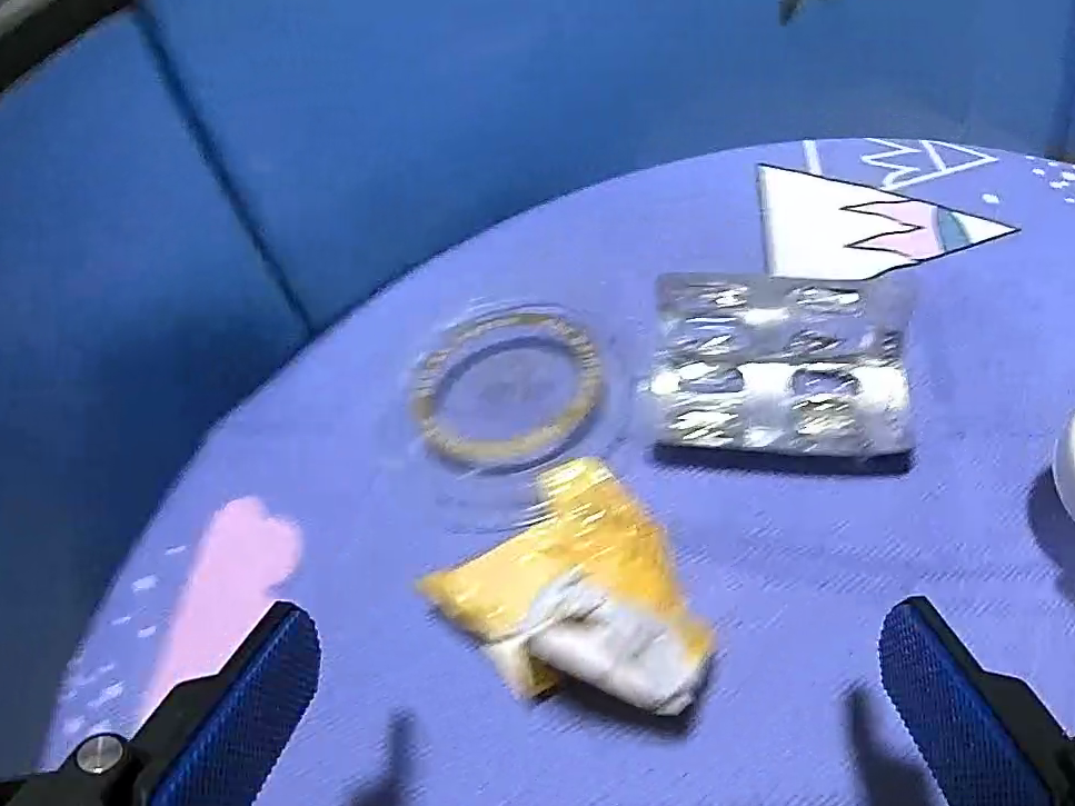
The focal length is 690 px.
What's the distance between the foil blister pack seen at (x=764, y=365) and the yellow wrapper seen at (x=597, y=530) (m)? ~0.07 m
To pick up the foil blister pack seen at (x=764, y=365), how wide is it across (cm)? That'd be about 5 cm.
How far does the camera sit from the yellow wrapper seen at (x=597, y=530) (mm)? The yellow wrapper seen at (x=597, y=530) sits about 158 mm away.
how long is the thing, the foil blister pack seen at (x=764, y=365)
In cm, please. Roughly 8 cm.
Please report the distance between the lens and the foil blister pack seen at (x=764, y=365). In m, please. I'd estimate 0.19 m.
